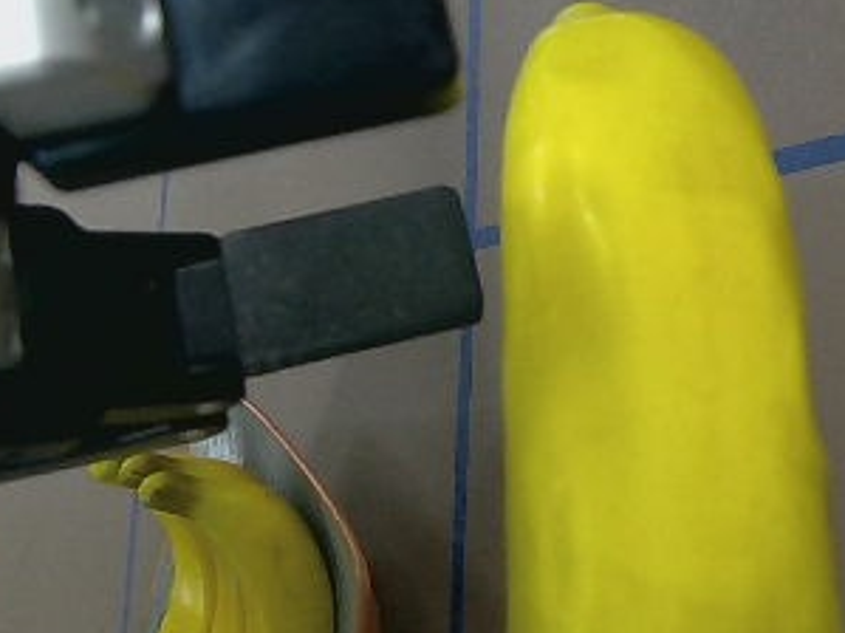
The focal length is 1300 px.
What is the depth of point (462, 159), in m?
0.650
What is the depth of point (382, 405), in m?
0.671
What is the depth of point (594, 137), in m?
0.121
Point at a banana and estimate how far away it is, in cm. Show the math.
Pixel: (674, 569)
Opposite edges: (507, 424), (815, 418)
Span in the image = sqrt((815 - 507)^2 + (424 - 418)^2) = 308 px
Actual span ≈ 2.8 cm
Distance from the camera = focal length * actual span / span in the image = 1300 * 2.8 / 308 = 11.8 cm
